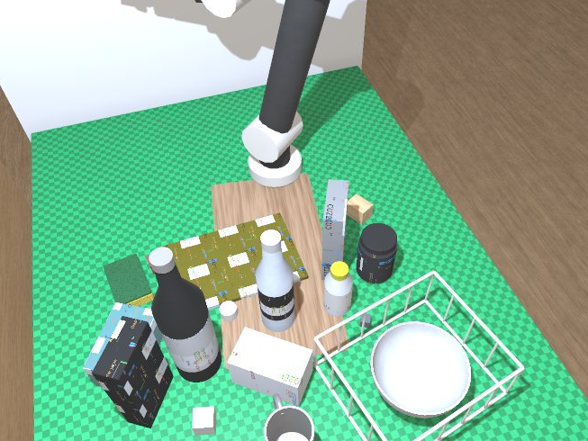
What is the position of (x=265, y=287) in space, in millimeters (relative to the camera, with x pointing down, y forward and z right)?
(105, 844, -45)

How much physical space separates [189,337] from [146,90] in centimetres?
75.5

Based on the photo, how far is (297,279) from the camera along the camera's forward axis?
1.008m

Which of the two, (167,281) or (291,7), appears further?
(291,7)

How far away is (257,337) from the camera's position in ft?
2.821

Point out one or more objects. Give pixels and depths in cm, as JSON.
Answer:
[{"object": "bowl", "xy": [420, 369], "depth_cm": 89.2}, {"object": "bottle", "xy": [184, 320], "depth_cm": 74.9}, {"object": "box", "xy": [271, 365], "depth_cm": 82.8}]

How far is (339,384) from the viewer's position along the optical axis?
884 millimetres

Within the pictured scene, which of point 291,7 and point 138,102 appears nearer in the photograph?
point 291,7

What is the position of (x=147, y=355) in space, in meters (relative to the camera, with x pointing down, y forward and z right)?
(0.194, 0.780, -0.211)

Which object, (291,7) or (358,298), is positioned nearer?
(291,7)

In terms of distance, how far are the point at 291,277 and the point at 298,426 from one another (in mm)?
223

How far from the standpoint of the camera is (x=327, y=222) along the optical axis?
88.4 centimetres

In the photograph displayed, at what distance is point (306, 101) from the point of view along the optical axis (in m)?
1.364

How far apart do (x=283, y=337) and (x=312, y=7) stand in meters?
0.547

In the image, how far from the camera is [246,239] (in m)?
1.071

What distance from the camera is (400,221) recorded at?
3.616 feet

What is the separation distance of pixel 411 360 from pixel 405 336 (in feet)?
0.145

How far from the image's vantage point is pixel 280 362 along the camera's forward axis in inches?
32.72
